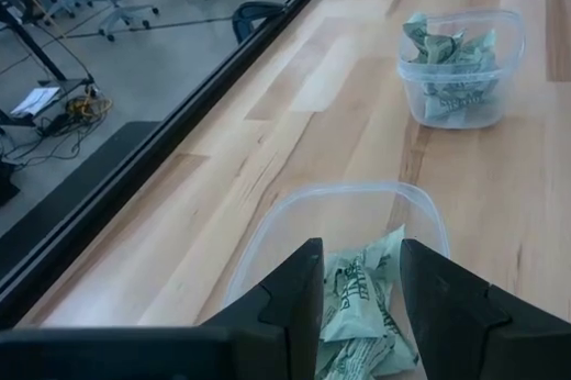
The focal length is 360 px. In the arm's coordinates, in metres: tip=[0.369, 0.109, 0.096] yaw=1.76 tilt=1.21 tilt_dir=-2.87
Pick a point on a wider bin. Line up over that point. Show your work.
Wider bin: at (448, 77)
Spot straight below the gripper: (387, 347)
Offset right in the picture ~ 0.062 m
Offset up in the picture ~ 0.153 m
Picture right, in the arm's axes = (cos(yaw), sin(yaw)) = (cos(1.76), sin(1.76)) = (-0.188, 0.982)
Picture up, in the arm's axes = (-sin(yaw), cos(yaw)) = (-0.982, -0.188)
Move = offset right * picture right + offset up * picture up = 0.062 * (-0.188, 0.982) + 0.153 * (-0.982, -0.188) = (-0.162, 0.032) m
New position = tip + move = (0.369, 0.109) + (-0.162, 0.032) = (0.207, 0.141) m
Distance to move = sqrt((-0.162)**2 + 0.032**2) = 0.165 m
Lined up before moving (within 0.02 m)? 0.165 >= 0.02, so no
